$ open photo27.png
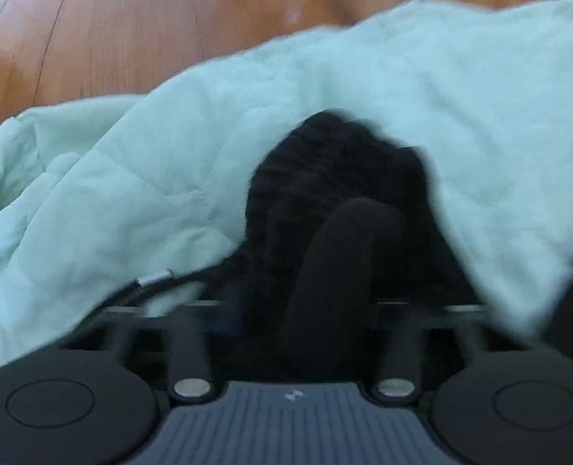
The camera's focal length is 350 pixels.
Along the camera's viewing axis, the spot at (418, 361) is 0.071 m out.
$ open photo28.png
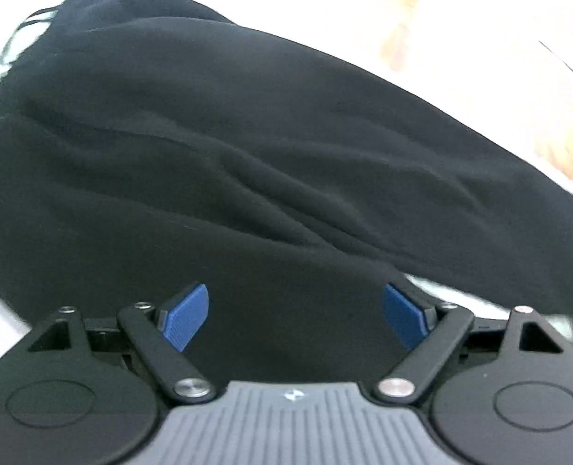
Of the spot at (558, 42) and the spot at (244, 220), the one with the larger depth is the spot at (558, 42).
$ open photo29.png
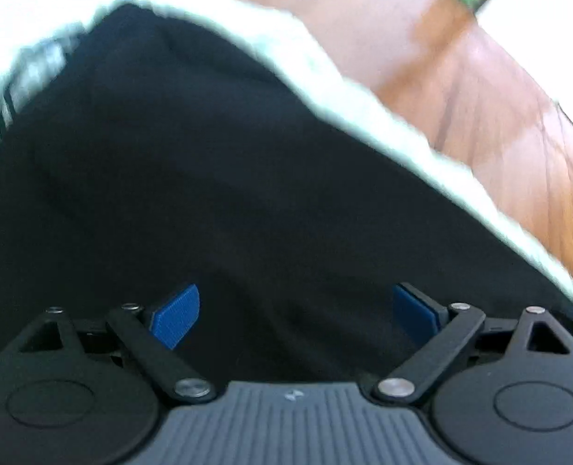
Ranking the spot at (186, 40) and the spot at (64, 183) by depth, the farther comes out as the spot at (186, 40).
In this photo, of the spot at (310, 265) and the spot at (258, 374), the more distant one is the spot at (310, 265).
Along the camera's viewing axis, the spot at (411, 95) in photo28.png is 0.371 m out.
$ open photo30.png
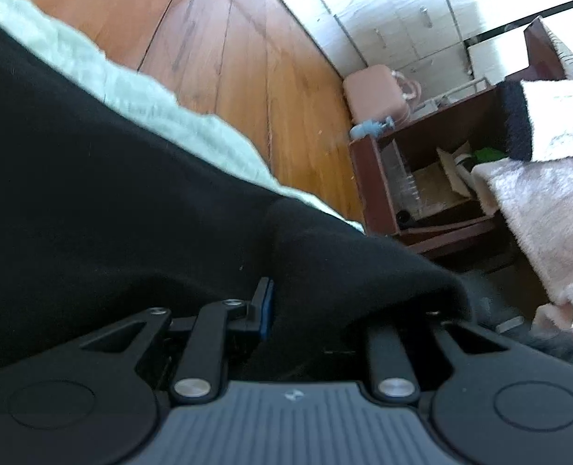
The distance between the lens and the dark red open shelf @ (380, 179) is 1.046 m.
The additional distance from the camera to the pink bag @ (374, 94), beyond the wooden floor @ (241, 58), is 0.722 m.
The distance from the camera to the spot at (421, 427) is 0.051 m.
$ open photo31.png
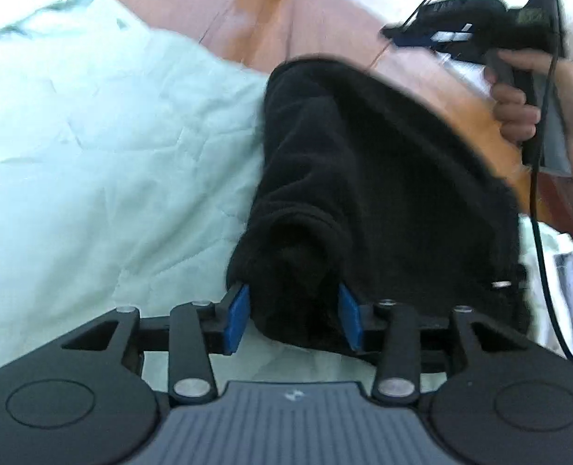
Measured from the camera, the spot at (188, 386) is 0.065 m away.
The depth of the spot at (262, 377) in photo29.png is 0.271 m.
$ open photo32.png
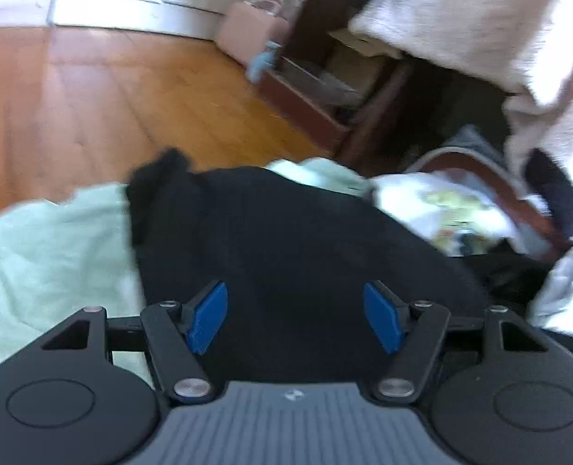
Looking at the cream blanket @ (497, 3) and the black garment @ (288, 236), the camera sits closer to the black garment.
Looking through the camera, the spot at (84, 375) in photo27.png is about 0.061 m away.
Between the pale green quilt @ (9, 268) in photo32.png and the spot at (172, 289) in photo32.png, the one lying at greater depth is the pale green quilt @ (9, 268) in photo32.png.
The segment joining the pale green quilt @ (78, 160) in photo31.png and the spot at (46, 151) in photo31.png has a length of 0.029 m.
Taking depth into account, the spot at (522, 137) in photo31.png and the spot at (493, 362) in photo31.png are 0.220 m apart.
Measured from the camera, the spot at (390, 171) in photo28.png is 0.331 m away.
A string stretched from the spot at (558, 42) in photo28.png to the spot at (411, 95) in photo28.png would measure 1.188 m.
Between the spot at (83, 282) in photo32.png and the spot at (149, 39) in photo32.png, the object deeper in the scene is the spot at (149, 39) in photo32.png.
